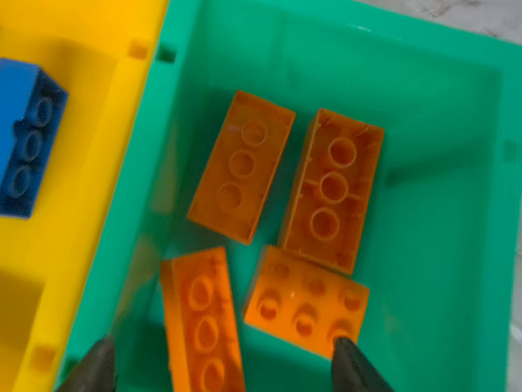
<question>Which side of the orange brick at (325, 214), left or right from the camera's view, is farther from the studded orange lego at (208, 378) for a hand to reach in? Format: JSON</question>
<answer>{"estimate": "right"}</answer>
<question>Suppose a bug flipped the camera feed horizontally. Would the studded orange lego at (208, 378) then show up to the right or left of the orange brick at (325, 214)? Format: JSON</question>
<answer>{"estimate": "right"}</answer>
